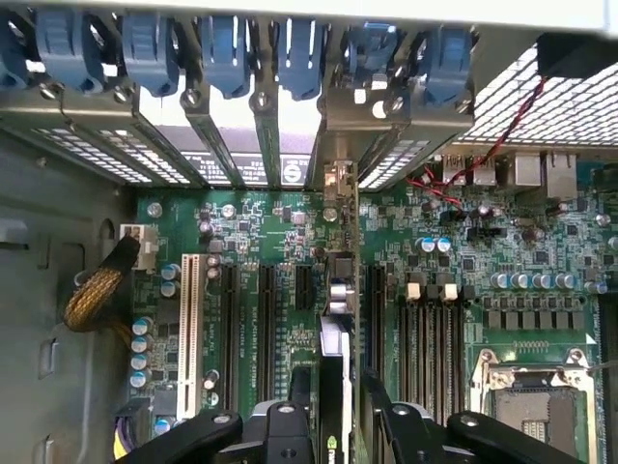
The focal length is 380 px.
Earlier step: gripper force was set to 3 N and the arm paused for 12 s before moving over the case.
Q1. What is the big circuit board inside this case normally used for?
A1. It connects a computer's main parts so they can work together.

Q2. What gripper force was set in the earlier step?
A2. 3 N

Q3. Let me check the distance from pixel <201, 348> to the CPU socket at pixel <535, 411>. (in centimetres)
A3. 19.6

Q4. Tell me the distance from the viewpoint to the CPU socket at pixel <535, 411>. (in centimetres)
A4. 21.9

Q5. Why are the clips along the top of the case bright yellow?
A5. They're blue, not yellow.

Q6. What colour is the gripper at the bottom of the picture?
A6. The gripper is black.

